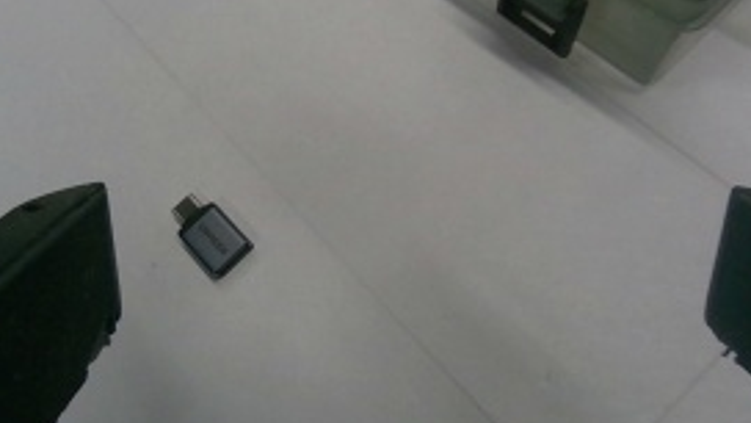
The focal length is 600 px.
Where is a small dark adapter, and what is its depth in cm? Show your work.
Pixel: (216, 241)
Edge pixels: (189, 250), (226, 217)
Size in the image = sqrt((226 - 189)^2 + (250 - 217)^2) = 50 px
Physical size: about 1.4 cm
Distance = focal length * physical size / size in the image = 600 * 1.4 / 50 = 16.8 cm
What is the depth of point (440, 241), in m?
0.17
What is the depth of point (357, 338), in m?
0.17
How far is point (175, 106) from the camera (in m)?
0.21
